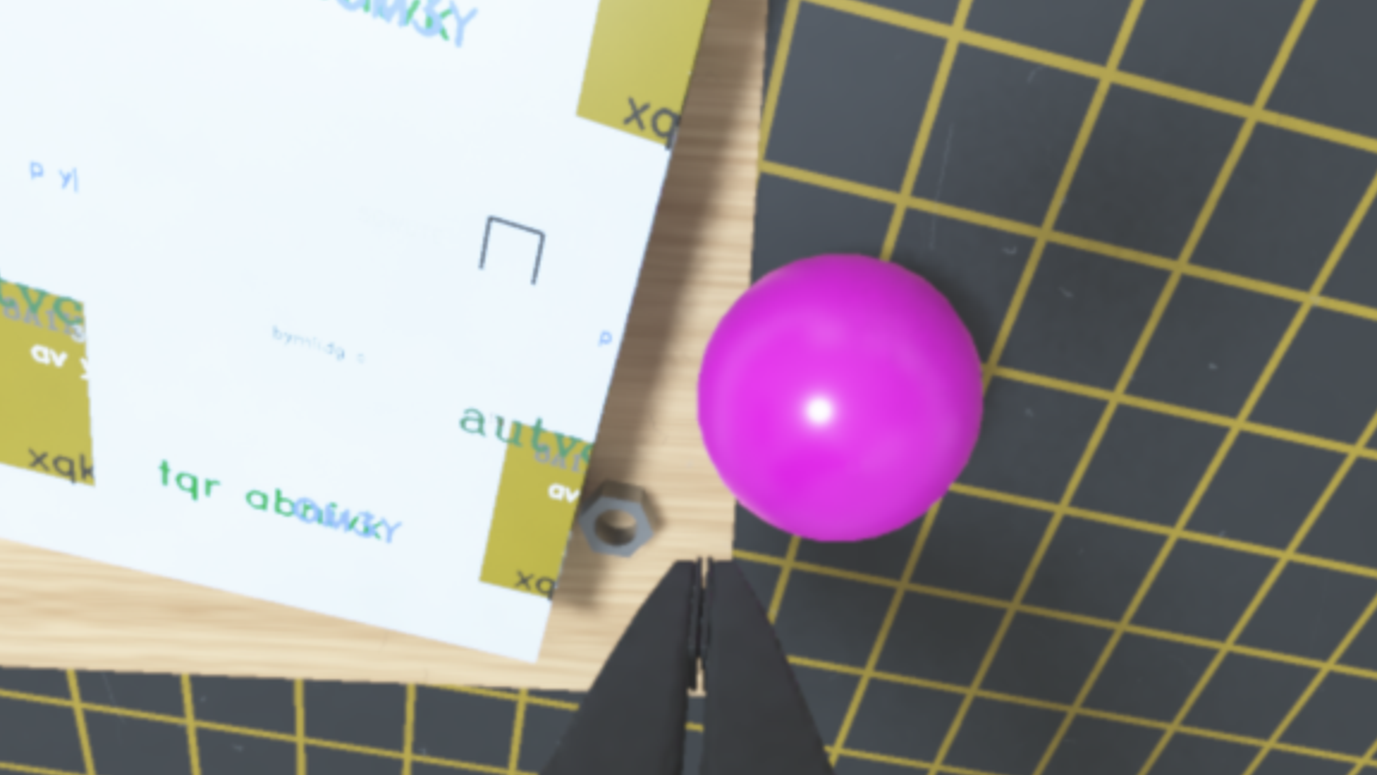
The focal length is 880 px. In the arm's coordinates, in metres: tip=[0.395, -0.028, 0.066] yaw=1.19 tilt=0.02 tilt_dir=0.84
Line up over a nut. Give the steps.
Nut: pixel (613, 534)
Spot straight below the gripper: (712, 428)
Gap right in the picture ~ -0.030 m
Gap up in the picture ~ -0.032 m
Picture right, in the arm's axes = (cos(yaw), sin(yaw)) = (cos(1.19), sin(1.19)) = (0.372, 0.928)
Picture up, in the arm's axes = (-sin(yaw), cos(yaw)) = (-0.928, 0.372)
Move = gap right * picture right + gap up * picture up = -0.030 * (0.372, 0.928) + (-0.032) * (-0.928, 0.372) = (0.019, -0.040) m
Target = tip + move = (0.395, -0.028) + (0.019, -0.040) = (0.414, -0.068) m
Distance to move = sqrt(0.019**2 + (-0.040)**2) = 0.044 m
Lined up already (within 0.02 m)? 0.044 >= 0.02, so no
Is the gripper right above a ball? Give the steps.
Ball: pixel (840, 398)
Spot straight below the gripper: (712, 428)
Gap right in the picture ~ 0.028 m
Gap up in the picture ~ 0.038 m
Picture right, in the arm's axes = (cos(yaw), sin(yaw)) = (cos(1.19), sin(1.19)) = (0.372, 0.928)
Picture up, in the arm's axes = (-sin(yaw), cos(yaw)) = (-0.928, 0.372)
Move = gap right * picture right + gap up * picture up = 0.028 * (0.372, 0.928) + 0.038 * (-0.928, 0.372) = (-0.025, 0.040) m
Target = tip + move = (0.395, -0.028) + (-0.025, 0.040) = (0.370, 0.012) m
Distance to move = sqrt((-0.025)**2 + 0.040**2) = 0.047 m
Lined up (within 0.02 m)? 0.047 >= 0.02, so no
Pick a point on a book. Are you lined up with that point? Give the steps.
Book: pixel (273, 238)
Spot straight below the gripper: (712, 428)
Gap right in the picture ~ -0.091 m
Gap up in the picture ~ 0.064 m
Picture right, in the arm's axes = (cos(yaw), sin(yaw)) = (cos(1.19), sin(1.19)) = (0.372, 0.928)
Picture up, in the arm's axes = (-sin(yaw), cos(yaw)) = (-0.928, 0.372)
Move = gap right * picture right + gap up * picture up = -0.091 * (0.372, 0.928) + 0.064 * (-0.928, 0.372) = (-0.093, -0.061) m
Target = tip + move = (0.395, -0.028) + (-0.093, -0.061) = (0.302, -0.089) m
Distance to move = sqrt((-0.093)**2 + (-0.061)**2) = 0.111 m
Lined up (within 0.02 m)? 0.111 >= 0.02, so no
